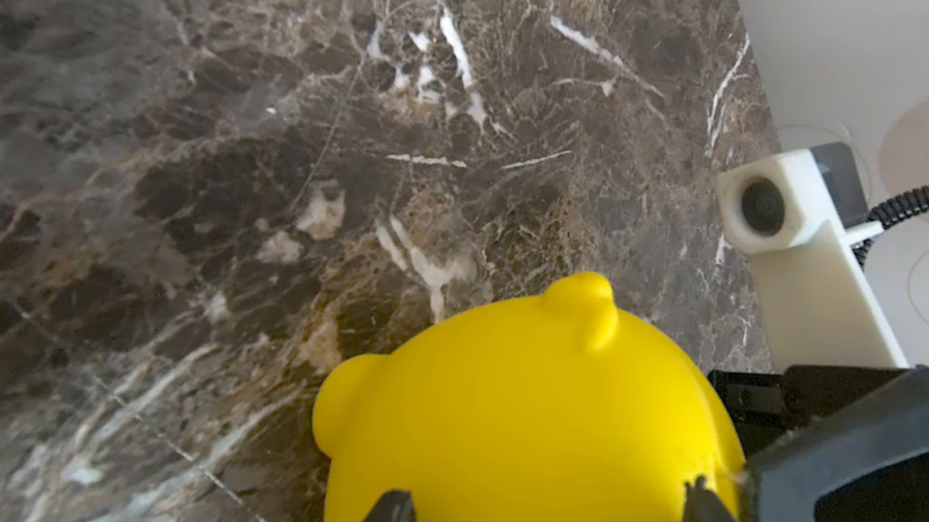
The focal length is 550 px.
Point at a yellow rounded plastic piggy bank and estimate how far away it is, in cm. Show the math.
Location: (543, 420)
Endpoints: (328, 486), (735, 486)
Size in pixels = 735 - 328 = 407 px
Actual size ≈ 8.6 cm
Distance = focal length · actual size / size in pixels = 550 · 8.6 / 407 = 11.6 cm
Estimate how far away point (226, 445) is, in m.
0.135
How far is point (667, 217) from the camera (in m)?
0.283
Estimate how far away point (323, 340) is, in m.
0.154
